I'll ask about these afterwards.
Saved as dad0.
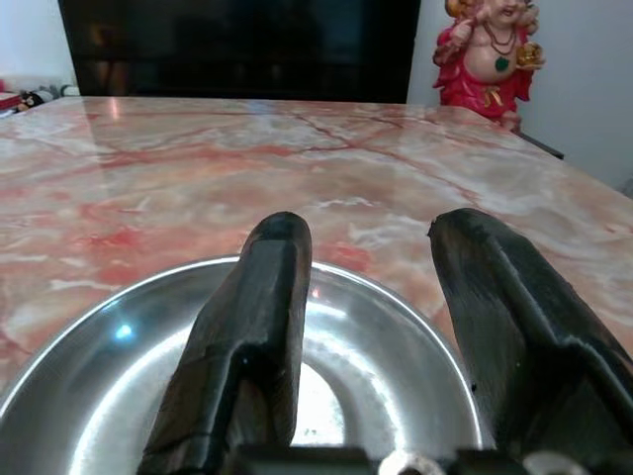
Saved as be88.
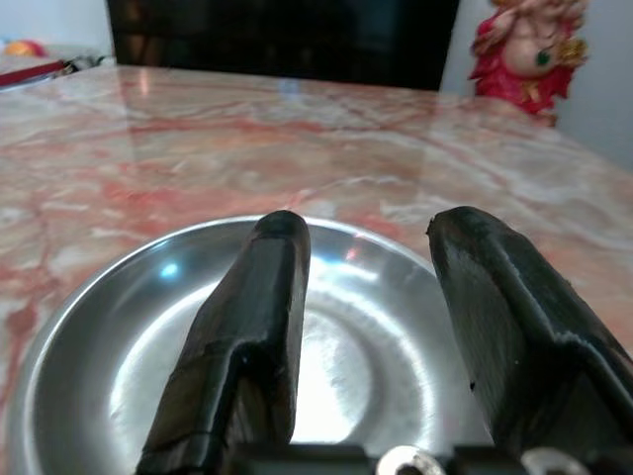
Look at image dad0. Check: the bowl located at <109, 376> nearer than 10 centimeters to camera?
no
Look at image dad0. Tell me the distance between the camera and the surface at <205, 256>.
~31.4 centimeters
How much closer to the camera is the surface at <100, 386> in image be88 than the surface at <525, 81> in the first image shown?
104.0 centimeters
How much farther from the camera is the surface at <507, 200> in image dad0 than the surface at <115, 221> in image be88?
12.6 centimeters
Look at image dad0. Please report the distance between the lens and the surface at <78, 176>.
~44.8 centimeters
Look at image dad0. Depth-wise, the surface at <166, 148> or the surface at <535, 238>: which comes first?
the surface at <535, 238>
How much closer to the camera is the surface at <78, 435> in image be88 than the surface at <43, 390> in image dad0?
2.8 centimeters
